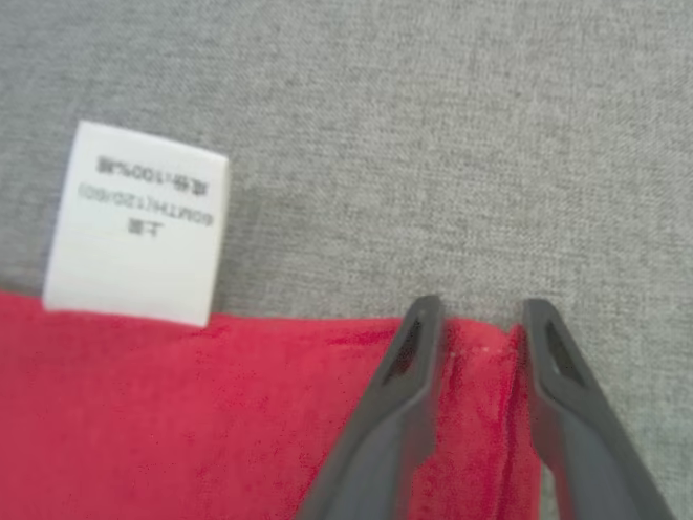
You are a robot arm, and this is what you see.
[request] How far into the scene is the white care label at <136, 223>, counting from the camera?
[reply] 10 cm
[request] Could you estimate how far pixel <101, 84> is from the camera?
[reply] 14 cm
[request] Is the distance from the camera to pixel <377, 196> smaller than the distance from the camera to pixel <391, 406>?
[reply] no
[request] what depth is pixel <83, 350> at
[reply] 11 cm
[request] Where along the depth axis is pixel <676, 304>, counting from the camera?
[reply] 9 cm
